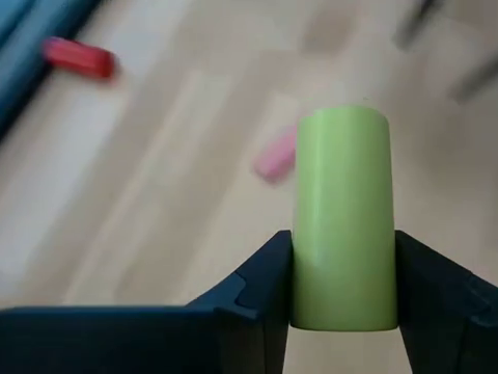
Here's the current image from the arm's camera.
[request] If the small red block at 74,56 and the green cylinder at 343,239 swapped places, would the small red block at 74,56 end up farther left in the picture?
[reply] no
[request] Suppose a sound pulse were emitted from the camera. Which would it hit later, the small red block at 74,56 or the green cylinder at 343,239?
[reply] the small red block
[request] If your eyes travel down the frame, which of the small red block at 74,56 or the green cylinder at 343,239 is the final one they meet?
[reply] the green cylinder
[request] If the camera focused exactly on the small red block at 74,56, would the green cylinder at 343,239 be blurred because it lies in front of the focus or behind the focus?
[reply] in front of the focus
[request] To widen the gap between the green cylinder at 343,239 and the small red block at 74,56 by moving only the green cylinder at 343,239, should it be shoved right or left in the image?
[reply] right
